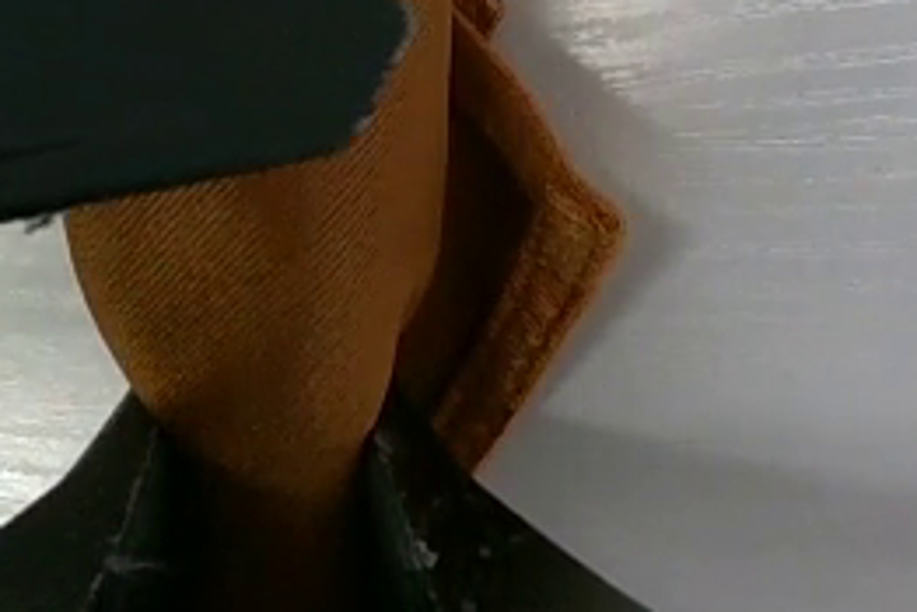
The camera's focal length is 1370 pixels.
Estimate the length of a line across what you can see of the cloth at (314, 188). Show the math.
Actual size ≈ 4.6 cm
Endpoints: (67, 231), (553, 147)
Size in the image = √((553 - 67)² + (231 - 147)²) = 493 px
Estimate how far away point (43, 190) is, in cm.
7.8
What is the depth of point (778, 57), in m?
0.121
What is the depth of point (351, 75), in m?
0.088
